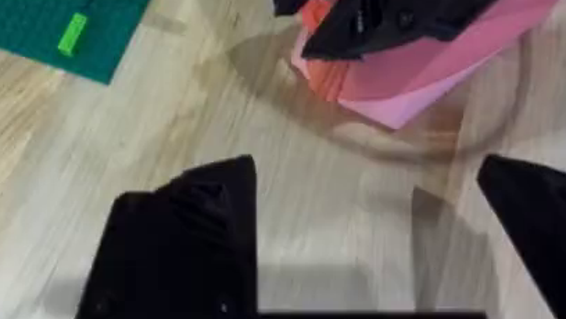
What's the distance to pixel column 396, row 261 from the camera position? -> 10.8 inches
distance pixel column 396, row 261 and pixel column 418, row 95 -> 3.5 inches
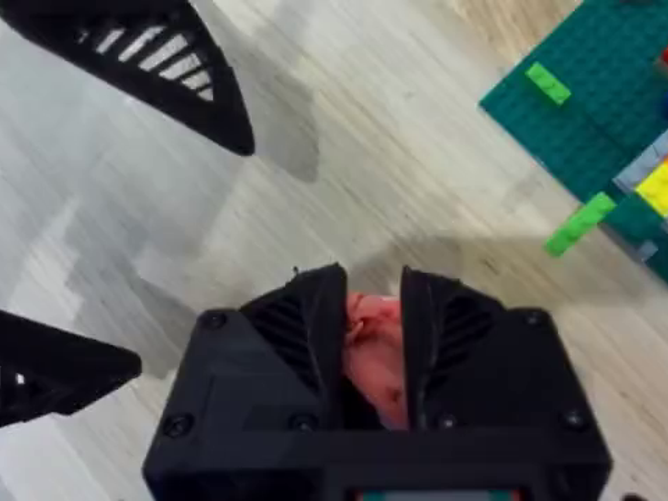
What's the distance to pixel column 422, row 157 from the camera position? -> 10.5 inches
distance pixel column 422, row 157 and pixel column 543, row 174 -> 2.5 inches
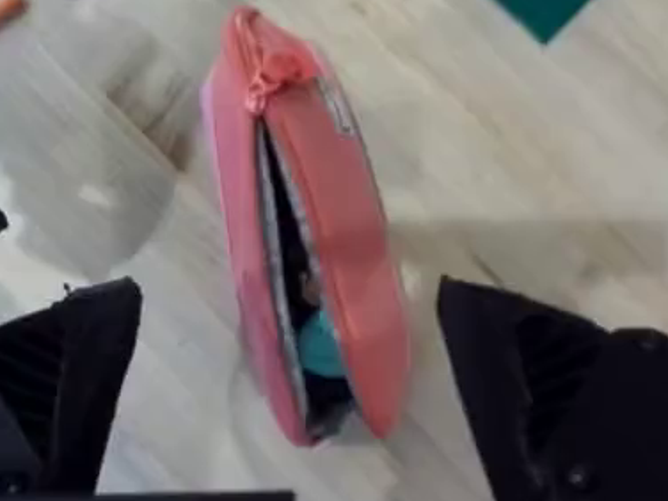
What's the distance to pixel column 356, row 167 from the camera position? -> 12.9 inches
distance pixel column 638, row 253 and pixel column 356, row 167 -> 6.8 inches
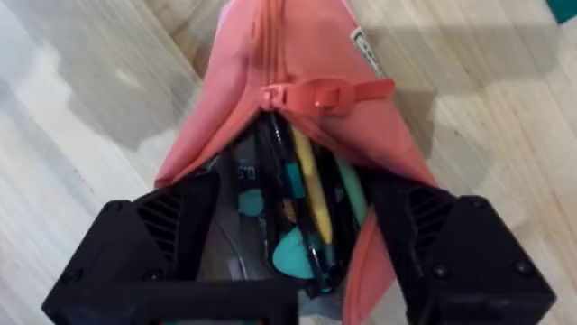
What's the distance to pixel column 105, row 88 from the camera position? -> 9.8 inches
distance pixel column 472, row 159 and pixel column 105, row 88 -> 10.5 inches
